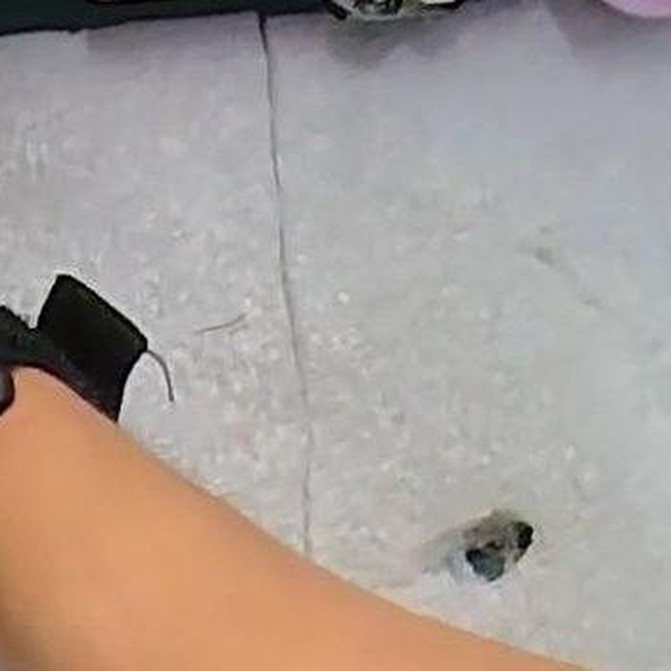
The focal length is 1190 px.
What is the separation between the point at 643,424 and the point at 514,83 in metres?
0.090

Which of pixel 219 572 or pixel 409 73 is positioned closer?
pixel 219 572

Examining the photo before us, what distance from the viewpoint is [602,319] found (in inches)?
9.92

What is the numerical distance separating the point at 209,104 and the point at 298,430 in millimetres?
83

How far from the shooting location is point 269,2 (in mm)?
287

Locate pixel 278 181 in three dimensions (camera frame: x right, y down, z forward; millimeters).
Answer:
(-13, -34, 264)

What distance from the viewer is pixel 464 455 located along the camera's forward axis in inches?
9.24

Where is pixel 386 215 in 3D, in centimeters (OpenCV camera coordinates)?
(1.1, -2.6, 26.2)

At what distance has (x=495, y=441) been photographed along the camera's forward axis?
0.778 ft

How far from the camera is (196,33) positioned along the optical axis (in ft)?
0.934

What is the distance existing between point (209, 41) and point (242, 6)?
0.47 inches

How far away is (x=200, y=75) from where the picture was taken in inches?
10.89

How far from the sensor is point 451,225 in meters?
0.262

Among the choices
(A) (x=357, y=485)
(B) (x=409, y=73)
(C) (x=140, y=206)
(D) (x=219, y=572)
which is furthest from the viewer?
(B) (x=409, y=73)

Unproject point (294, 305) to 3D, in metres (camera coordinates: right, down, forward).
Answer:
(-0.009, -0.006, 0.248)

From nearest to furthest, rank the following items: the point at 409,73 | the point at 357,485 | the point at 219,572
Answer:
the point at 219,572 < the point at 357,485 < the point at 409,73

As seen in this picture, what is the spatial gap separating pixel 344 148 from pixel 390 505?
8.5 centimetres

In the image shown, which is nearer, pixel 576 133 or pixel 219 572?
pixel 219 572

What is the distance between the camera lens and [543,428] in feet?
0.784

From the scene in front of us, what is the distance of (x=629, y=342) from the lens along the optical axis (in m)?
0.250

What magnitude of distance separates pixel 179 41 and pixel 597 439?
135 millimetres

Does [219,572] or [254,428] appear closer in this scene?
[219,572]

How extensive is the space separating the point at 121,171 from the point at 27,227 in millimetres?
25
